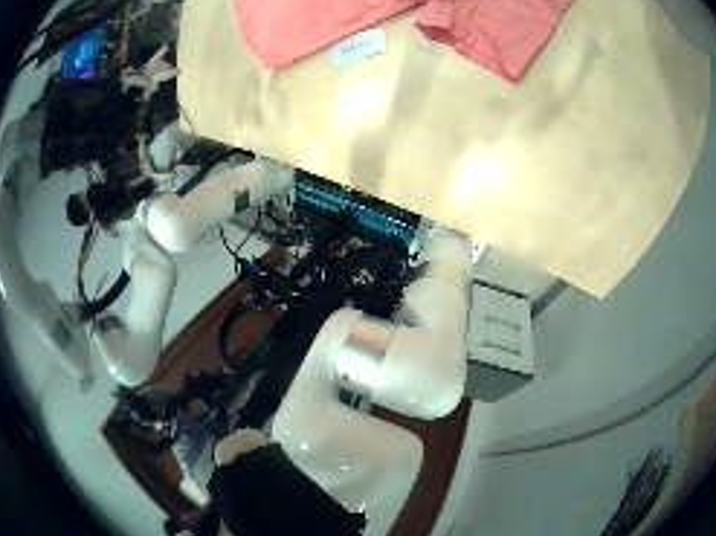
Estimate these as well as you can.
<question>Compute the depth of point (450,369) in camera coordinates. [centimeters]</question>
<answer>approximately 19.7 cm</answer>
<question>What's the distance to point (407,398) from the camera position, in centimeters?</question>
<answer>approximately 19.4 cm</answer>
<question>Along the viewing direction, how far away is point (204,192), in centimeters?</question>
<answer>approximately 35.6 cm</answer>
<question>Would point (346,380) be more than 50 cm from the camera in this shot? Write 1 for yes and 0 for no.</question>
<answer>0</answer>
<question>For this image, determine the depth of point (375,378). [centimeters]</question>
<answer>approximately 20.6 cm</answer>
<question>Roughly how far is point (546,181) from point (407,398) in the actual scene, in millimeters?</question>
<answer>approximately 333 mm</answer>
